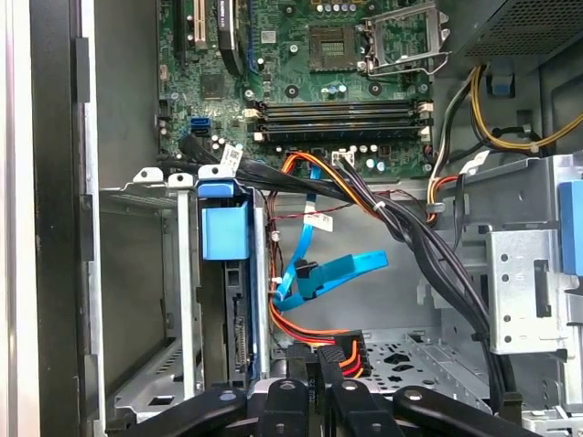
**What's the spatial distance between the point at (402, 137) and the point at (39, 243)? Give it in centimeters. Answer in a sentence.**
The 3D distance between the point at (402, 137) and the point at (39, 243) comes to 28.2 centimeters.

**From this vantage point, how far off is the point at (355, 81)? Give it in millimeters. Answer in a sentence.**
Seen from the camera, the point at (355, 81) lies at a depth of 327 millimeters.

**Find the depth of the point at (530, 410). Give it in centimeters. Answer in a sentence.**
Along the camera's viewing axis, the point at (530, 410) is 19.0 centimeters out.

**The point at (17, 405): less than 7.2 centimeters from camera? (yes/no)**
No.

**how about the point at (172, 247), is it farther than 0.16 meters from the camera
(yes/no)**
Yes.

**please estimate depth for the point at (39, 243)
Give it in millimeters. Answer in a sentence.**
The camera is separated from the point at (39, 243) by 165 millimeters.

